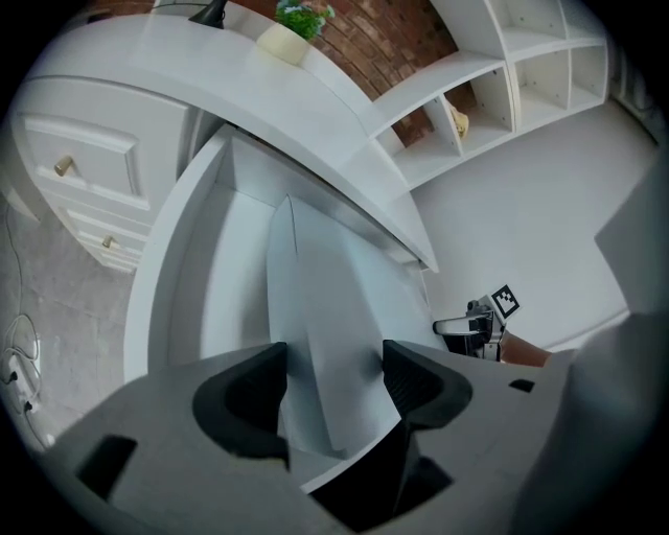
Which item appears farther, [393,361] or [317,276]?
[317,276]

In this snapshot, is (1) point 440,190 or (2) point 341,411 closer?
(2) point 341,411

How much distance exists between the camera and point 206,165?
0.099 metres

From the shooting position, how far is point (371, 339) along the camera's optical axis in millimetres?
103

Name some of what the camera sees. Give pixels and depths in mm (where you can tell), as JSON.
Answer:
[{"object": "potted plant", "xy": [298, 26]}, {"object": "slab", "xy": [325, 313], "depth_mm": 95}]

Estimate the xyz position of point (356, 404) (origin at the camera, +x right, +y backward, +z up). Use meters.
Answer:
(0.012, -0.069, -0.075)

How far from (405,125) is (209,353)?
3.252ft

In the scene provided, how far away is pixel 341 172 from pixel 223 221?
6.07 inches

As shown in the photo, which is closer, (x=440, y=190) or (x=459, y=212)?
(x=459, y=212)

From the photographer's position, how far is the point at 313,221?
13.9 centimetres

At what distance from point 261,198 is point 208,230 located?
0.092 metres

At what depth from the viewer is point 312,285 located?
10.1 centimetres

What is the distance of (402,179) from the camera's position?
1.760 ft

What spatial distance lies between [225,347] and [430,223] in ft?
3.269

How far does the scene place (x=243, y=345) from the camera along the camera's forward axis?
0.148m

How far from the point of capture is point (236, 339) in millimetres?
145

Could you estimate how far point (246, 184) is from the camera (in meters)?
0.187

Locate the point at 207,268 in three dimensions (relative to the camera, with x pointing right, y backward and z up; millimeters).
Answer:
(-139, -145, -2)
